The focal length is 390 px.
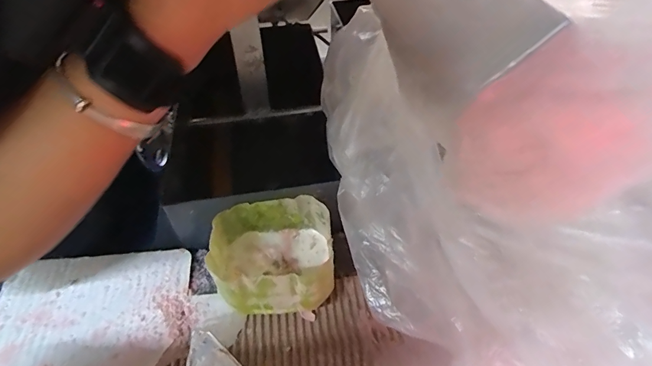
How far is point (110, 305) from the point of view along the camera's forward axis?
12.64 inches

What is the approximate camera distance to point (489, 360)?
0.204 m

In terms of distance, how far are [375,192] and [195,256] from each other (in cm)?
20.0

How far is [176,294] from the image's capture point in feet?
1.077

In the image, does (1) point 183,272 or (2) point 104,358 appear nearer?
(2) point 104,358

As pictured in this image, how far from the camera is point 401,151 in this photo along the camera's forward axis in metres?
0.237

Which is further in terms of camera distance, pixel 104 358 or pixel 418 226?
pixel 104 358

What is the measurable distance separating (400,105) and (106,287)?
0.283 metres

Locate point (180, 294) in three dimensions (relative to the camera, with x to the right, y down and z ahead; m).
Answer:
(-0.123, 0.094, 0.329)

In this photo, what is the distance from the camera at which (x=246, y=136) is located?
61.2 cm

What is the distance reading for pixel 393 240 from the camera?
0.220 meters

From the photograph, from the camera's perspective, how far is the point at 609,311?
16.4 cm

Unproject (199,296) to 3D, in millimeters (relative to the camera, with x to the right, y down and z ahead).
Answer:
(-106, 96, 328)

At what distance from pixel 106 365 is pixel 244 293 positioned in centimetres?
11.8

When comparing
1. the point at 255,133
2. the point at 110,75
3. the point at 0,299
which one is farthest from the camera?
the point at 255,133

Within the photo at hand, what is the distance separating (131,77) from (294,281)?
164 millimetres

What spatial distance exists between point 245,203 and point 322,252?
7.9cm

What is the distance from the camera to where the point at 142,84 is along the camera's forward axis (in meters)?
0.191

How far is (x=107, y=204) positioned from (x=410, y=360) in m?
0.464

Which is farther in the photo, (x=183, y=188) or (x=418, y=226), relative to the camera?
(x=183, y=188)

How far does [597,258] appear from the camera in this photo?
0.576ft

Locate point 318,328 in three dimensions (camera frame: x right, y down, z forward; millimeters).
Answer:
(-6, 115, 308)

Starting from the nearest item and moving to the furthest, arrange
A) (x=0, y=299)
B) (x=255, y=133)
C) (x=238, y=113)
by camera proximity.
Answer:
(x=0, y=299) < (x=238, y=113) < (x=255, y=133)
